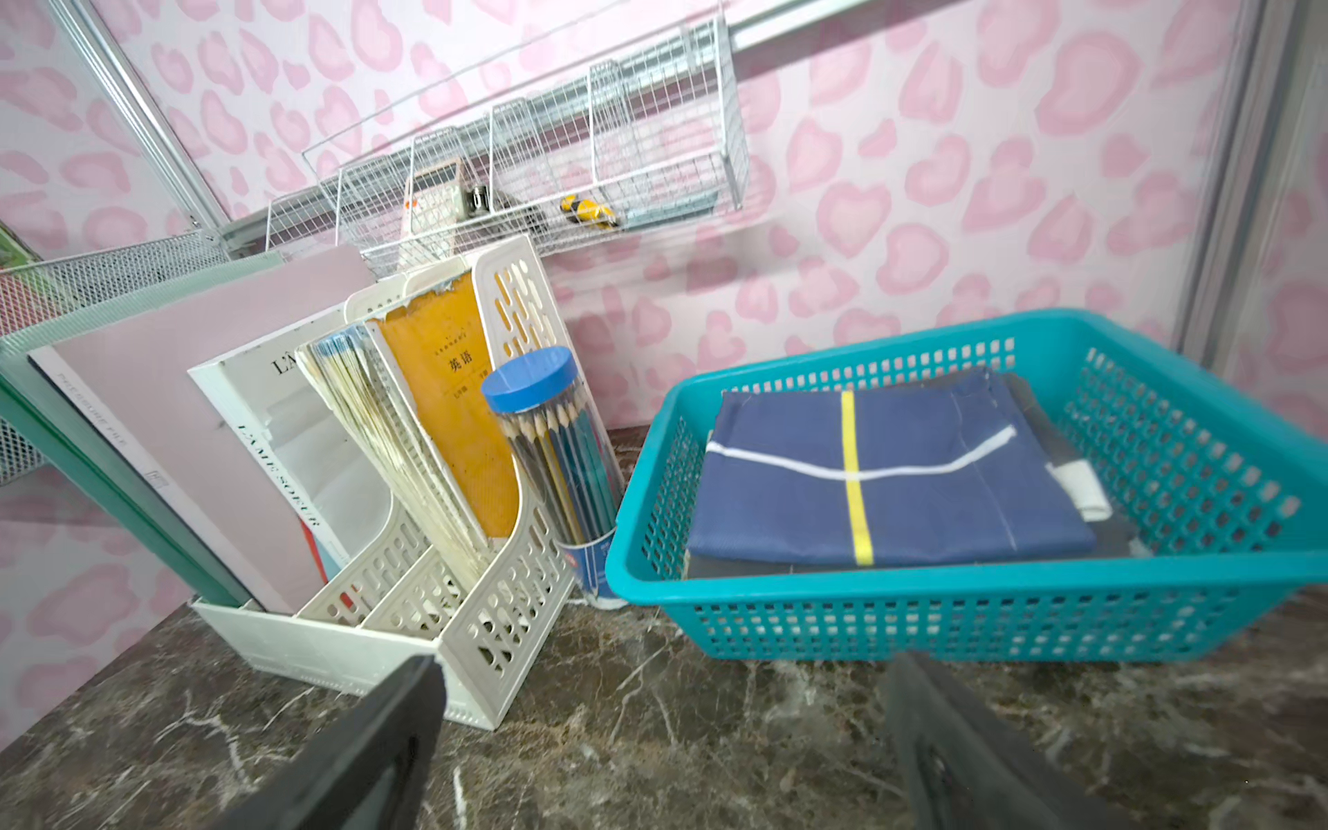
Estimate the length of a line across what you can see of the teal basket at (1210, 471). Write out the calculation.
Actual span ≈ 25.4 cm
Edge pixels: (967, 325), (967, 660)
Apparent span = 660 − 325 = 335 px
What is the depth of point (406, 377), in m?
0.340
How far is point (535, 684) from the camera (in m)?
0.362
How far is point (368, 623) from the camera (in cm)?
34.2
